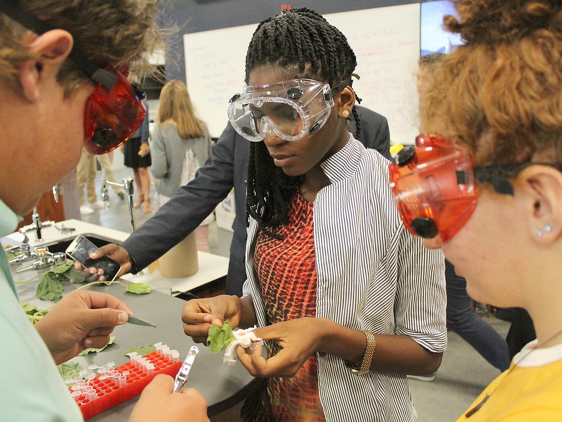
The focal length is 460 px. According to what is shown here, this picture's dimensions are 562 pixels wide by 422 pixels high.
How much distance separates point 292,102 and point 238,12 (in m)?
5.69

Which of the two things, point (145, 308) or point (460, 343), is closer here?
point (145, 308)

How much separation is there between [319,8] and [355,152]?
4.50 m

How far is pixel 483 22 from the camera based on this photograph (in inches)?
27.5

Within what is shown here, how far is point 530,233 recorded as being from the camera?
679 mm

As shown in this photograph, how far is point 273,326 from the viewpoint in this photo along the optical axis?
4.10 feet

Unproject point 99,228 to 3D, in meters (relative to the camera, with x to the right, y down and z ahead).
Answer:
(-1.33, 0.13, 3.40)

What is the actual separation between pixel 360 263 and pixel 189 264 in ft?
5.56

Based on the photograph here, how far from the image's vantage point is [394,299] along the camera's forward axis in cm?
137

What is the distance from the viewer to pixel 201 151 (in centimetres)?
520

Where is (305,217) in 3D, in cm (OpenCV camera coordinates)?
(8, 2, 146)

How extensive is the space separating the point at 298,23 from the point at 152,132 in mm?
4310

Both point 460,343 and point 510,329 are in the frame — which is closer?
point 510,329

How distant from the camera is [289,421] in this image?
1.41 metres

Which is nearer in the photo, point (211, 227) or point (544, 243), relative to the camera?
point (544, 243)

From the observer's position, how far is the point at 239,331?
50.9 inches

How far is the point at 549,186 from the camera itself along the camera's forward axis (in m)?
0.64

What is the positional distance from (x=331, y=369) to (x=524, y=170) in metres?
0.87

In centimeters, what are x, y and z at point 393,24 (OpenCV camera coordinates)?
(114, -190, 472)

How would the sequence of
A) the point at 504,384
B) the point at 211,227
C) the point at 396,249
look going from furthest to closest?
the point at 211,227, the point at 396,249, the point at 504,384

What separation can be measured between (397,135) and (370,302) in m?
3.97

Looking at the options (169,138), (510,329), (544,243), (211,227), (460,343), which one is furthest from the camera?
(211,227)

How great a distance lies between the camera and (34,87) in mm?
673
